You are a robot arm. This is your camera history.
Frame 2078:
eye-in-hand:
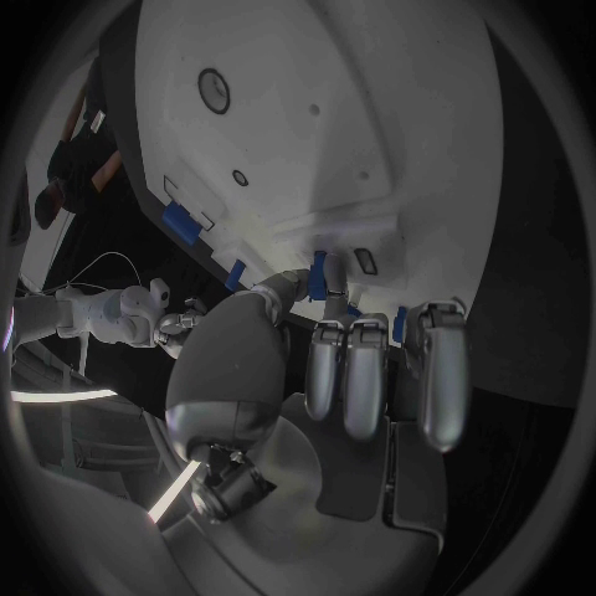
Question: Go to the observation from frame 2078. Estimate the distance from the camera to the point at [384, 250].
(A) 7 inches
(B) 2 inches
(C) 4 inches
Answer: C

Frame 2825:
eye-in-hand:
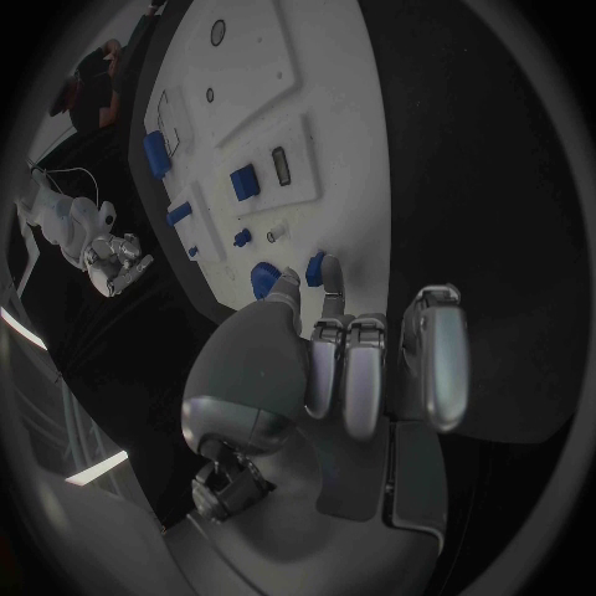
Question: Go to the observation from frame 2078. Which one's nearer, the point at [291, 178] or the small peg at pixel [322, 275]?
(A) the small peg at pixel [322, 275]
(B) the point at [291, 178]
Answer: B

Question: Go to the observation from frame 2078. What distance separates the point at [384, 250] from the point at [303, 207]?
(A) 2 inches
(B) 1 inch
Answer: A

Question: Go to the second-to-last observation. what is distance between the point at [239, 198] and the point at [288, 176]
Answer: 3 inches.

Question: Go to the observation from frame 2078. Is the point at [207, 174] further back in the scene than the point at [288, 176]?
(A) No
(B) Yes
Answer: B

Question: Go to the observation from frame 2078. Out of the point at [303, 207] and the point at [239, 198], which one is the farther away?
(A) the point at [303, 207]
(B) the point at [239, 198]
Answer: B

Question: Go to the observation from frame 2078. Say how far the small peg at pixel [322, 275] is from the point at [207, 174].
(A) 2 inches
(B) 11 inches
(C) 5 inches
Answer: C

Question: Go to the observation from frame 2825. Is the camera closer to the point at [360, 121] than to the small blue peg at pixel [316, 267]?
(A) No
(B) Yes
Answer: B

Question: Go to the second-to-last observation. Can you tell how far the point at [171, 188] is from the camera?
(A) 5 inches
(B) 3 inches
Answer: A

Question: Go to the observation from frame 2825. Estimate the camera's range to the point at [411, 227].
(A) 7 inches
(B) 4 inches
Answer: B

